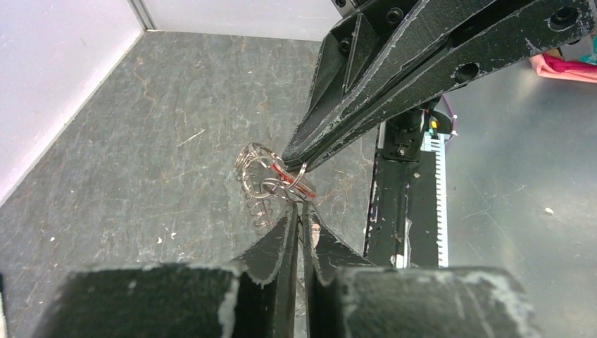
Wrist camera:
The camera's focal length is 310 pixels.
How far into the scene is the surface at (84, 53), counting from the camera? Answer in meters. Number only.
0.751
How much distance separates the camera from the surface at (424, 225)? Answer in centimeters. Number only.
51.4
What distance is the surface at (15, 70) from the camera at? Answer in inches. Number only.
24.2
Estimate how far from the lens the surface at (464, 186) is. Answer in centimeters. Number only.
55.1
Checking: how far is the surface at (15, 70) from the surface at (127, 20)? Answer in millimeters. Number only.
345
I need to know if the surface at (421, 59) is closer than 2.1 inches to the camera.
Nope
